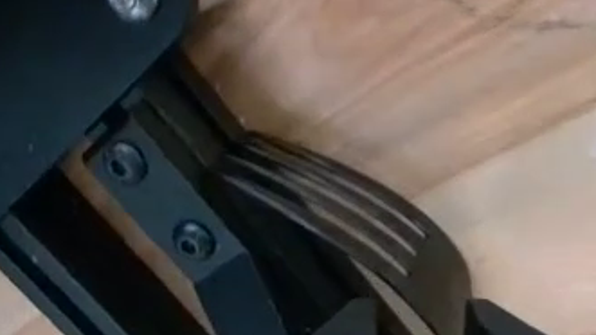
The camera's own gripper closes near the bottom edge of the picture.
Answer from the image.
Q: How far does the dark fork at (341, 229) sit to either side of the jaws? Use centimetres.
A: 1.7 left
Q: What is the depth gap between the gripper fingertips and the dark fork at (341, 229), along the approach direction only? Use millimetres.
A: 15
